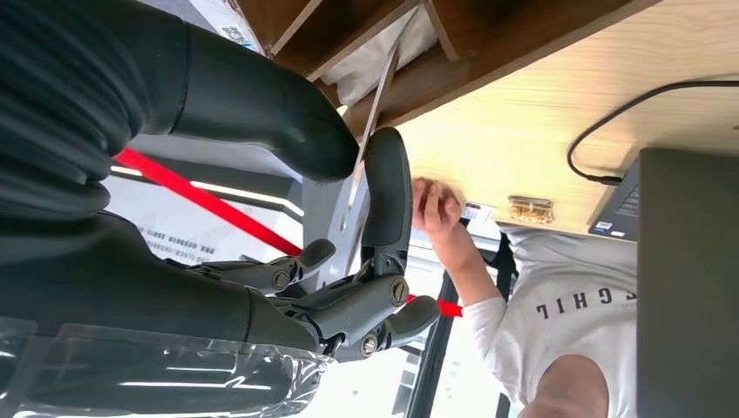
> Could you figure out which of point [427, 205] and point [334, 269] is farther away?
Point [334, 269] is further.
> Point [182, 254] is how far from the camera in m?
Point [182, 254] sits about 3.42 m away.
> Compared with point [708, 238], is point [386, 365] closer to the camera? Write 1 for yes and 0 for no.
0
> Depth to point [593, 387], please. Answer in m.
Looks like 0.72 m.
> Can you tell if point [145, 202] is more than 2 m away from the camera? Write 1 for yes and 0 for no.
1
